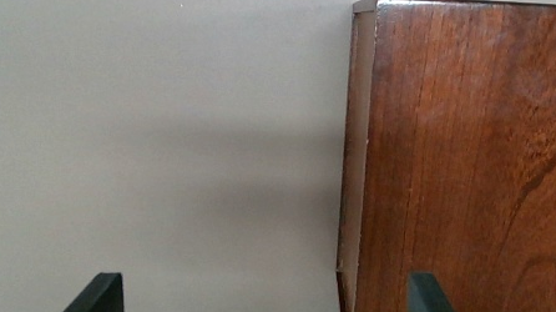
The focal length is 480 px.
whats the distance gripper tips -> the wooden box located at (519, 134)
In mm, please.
284 mm.
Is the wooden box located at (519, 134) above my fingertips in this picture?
Yes.
